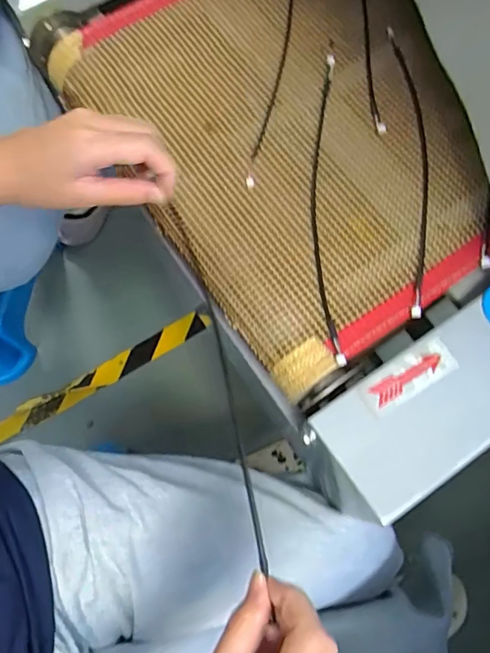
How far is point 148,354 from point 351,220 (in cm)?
66.9

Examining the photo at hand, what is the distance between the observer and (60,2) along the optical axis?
47.3cm

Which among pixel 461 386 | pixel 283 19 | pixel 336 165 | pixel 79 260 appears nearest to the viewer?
pixel 461 386

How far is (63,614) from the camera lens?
0.370 metres

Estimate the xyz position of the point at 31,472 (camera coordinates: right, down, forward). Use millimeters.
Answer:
(-179, 122, 419)

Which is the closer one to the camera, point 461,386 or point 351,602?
point 461,386

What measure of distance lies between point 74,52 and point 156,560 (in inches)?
17.83

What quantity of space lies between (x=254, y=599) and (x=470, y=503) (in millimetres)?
823

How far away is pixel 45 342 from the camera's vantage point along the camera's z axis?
3.319 feet

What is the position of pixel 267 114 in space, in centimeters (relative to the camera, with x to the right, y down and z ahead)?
(1.9, -18.4, 43.1)

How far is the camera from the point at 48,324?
1015mm

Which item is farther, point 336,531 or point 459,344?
point 336,531

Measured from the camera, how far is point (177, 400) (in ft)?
3.287

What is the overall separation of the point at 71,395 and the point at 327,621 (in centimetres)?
67.5

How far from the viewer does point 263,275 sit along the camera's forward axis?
0.390 meters

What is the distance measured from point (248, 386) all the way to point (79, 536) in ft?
2.066

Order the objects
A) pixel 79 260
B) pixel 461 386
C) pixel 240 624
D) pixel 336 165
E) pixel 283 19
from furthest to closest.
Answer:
pixel 79 260 > pixel 283 19 > pixel 336 165 > pixel 461 386 > pixel 240 624

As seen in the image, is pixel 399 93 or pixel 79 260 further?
pixel 79 260

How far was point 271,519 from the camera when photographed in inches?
17.39

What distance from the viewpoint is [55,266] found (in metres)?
1.030

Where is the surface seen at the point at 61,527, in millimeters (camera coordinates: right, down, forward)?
(-142, 155, 384)

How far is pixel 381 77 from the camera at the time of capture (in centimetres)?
44.2

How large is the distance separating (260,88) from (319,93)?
0.172 feet
